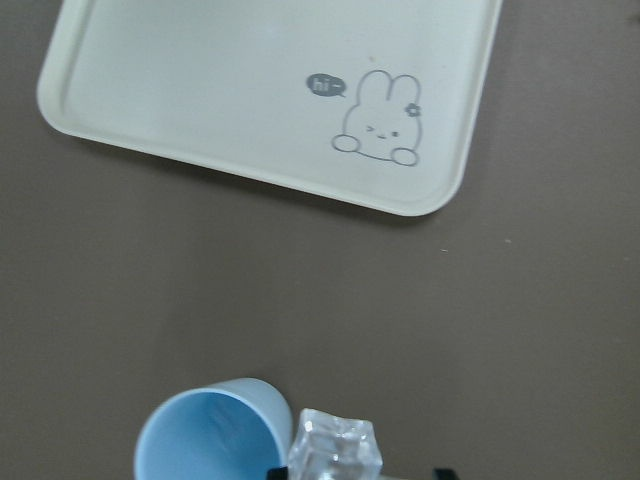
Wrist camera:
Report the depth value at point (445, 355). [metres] Estimated at 0.290 m.
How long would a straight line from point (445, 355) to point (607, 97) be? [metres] Best guess: 0.196 m.
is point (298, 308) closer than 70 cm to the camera Yep
